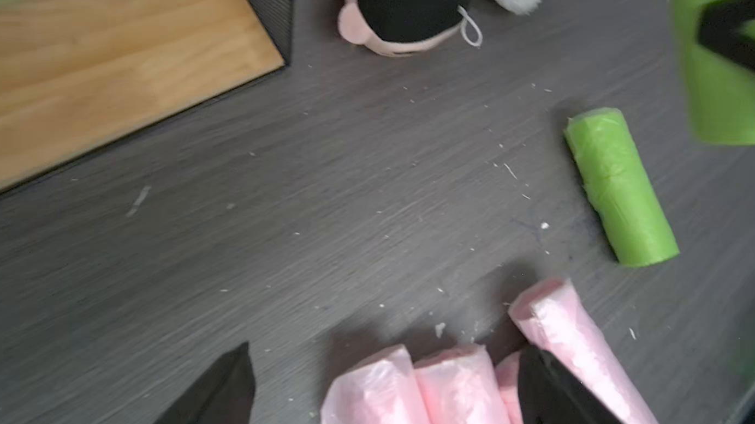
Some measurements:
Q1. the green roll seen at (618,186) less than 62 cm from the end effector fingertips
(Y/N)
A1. Y

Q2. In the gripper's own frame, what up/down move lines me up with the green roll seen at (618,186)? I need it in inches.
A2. Down 3.0 in.

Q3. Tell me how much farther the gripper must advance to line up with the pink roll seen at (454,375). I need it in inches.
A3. Approx. 3.6 in.

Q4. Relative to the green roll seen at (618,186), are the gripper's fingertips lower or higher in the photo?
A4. Lower.

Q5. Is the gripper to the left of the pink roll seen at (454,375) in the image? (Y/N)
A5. Y

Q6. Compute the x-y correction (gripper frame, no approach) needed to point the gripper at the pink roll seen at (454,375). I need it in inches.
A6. Right 1.9 in and down 5.1 in.

